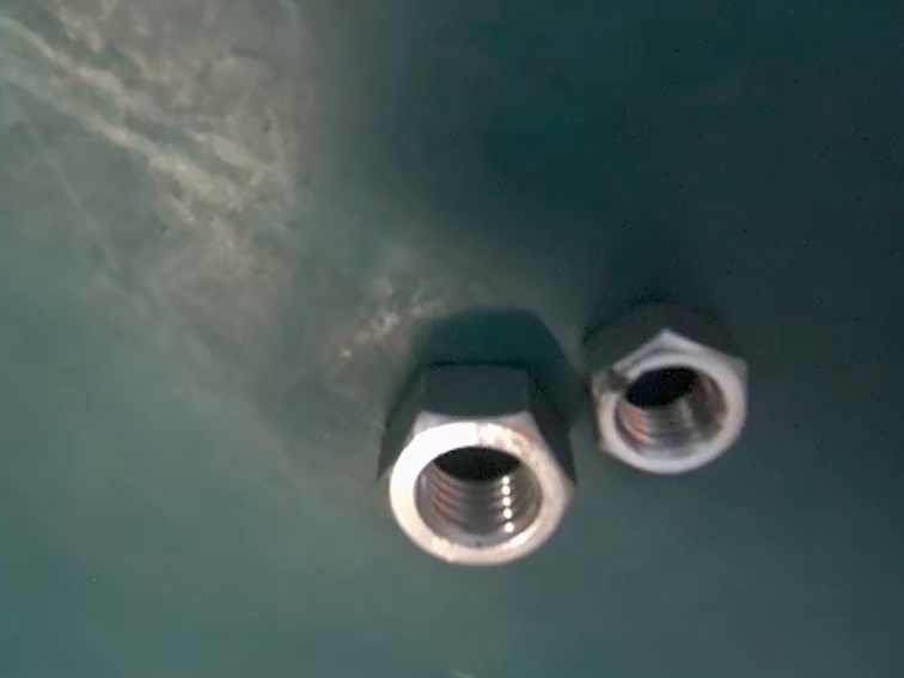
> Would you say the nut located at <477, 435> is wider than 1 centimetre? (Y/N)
Y
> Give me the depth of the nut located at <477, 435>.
roughly 0.101 metres
